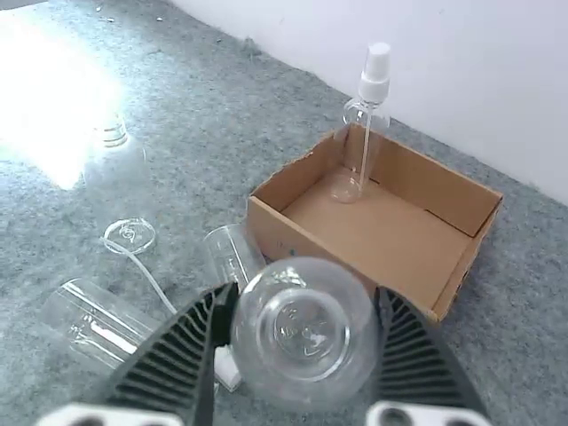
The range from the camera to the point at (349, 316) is 11.6 centimetres.
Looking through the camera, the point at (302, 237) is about 28.1 centimetres away.
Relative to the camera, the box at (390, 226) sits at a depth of 37.5 centimetres.
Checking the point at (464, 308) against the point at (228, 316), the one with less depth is the point at (228, 316).
